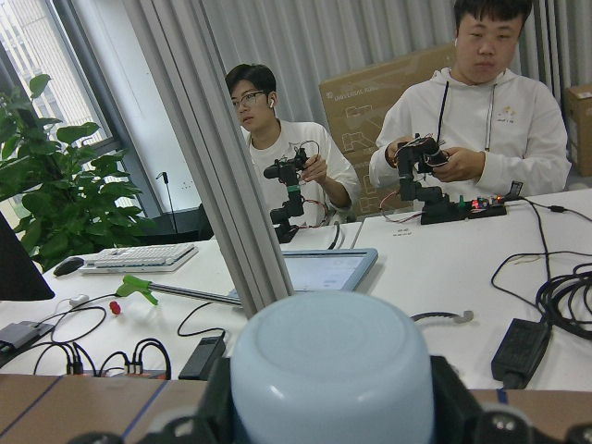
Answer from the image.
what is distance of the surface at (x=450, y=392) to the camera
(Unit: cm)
About 12.6 cm.
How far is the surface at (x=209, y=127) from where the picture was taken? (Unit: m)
About 0.426 m.
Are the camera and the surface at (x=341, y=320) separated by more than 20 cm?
No.
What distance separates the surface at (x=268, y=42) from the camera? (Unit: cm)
About 324.4 cm.
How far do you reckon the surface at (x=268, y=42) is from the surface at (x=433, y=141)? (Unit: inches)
About 98.1 in.
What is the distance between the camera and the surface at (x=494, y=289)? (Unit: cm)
About 77.7 cm.
